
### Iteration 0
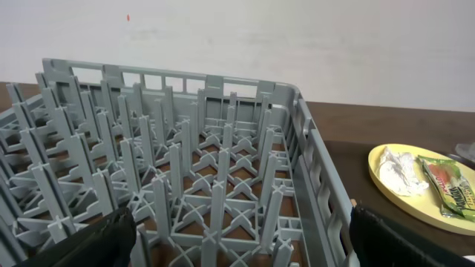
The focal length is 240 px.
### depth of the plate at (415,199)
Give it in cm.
34.5 cm


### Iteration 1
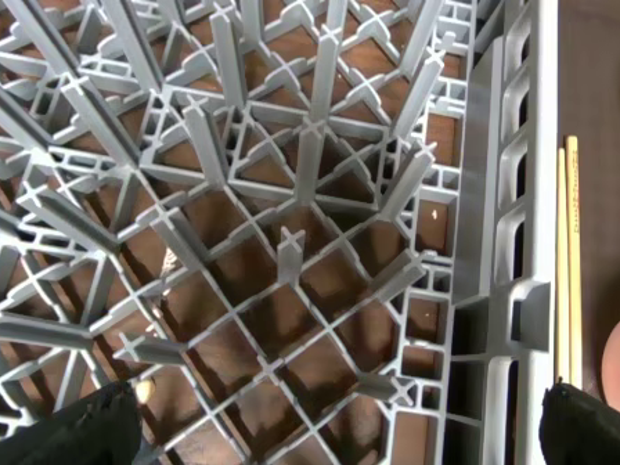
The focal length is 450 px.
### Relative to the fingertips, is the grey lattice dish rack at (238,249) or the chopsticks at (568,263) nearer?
The grey lattice dish rack


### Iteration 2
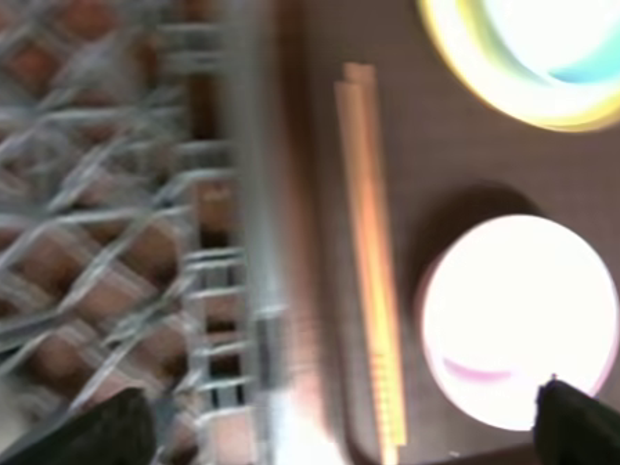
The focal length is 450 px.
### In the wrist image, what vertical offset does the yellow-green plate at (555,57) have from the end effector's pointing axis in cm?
Up by 5.6 cm


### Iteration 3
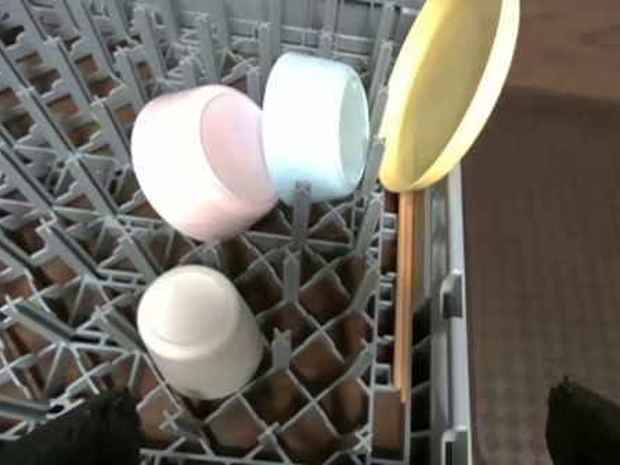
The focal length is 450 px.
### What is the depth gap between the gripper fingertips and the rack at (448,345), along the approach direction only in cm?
16.6 cm

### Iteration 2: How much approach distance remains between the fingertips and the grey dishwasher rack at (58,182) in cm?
15.9 cm

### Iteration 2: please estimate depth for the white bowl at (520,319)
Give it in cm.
29.6 cm

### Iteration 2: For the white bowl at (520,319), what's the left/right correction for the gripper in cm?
Right by 12.2 cm

